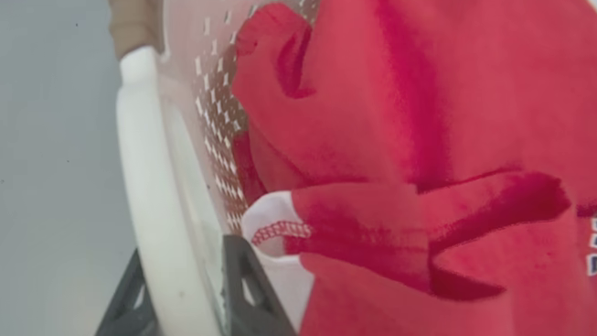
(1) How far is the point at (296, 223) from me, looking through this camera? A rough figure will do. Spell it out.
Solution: One hundred thirty-nine millimetres.
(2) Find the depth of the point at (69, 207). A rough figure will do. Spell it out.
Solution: Three hundred sixty-four millimetres.
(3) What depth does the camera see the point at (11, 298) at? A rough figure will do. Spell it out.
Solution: Three hundred forty-three millimetres.
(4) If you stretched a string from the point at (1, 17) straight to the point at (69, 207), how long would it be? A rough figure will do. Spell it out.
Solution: One hundred ninety-five millimetres.
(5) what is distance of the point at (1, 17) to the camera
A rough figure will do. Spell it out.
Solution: Three hundred seventy-five millimetres.
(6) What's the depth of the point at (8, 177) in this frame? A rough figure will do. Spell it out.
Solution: Three hundred sixty millimetres.
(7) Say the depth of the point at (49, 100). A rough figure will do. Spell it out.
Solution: Three hundred seventy-three millimetres.
